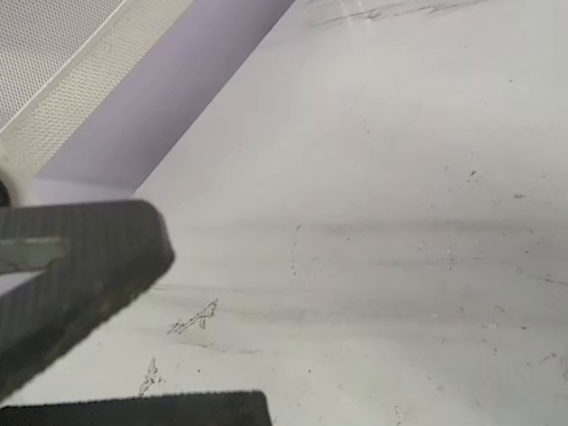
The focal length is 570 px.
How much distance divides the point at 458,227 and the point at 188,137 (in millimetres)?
298

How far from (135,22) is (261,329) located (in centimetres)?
23.0

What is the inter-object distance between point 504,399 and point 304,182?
0.218 m

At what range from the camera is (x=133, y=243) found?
0.083 meters

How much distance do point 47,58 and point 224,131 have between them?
0.596 ft

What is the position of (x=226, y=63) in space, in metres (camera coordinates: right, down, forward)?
(-0.072, -0.165, 0.662)

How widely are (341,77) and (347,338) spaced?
248 millimetres

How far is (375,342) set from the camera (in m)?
0.375

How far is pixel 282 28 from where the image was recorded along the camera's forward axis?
631mm

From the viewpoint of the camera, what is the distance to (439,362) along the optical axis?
13.93 inches

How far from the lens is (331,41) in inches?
22.79

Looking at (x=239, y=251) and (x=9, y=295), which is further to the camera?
(x=239, y=251)

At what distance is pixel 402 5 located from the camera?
1.849ft

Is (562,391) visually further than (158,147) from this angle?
No

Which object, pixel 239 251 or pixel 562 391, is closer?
pixel 562 391

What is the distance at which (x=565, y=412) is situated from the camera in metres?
0.315

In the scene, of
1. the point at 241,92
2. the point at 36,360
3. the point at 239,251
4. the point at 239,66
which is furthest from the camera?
the point at 239,66

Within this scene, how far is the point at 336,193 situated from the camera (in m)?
0.462

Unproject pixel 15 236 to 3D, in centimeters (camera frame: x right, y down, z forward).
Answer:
(-4.4, 0.4, 8.7)

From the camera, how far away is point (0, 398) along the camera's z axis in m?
0.074

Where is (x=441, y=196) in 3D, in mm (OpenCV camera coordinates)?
(104, -11, 421)

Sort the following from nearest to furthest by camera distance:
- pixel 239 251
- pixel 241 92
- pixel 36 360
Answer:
pixel 36 360 → pixel 239 251 → pixel 241 92
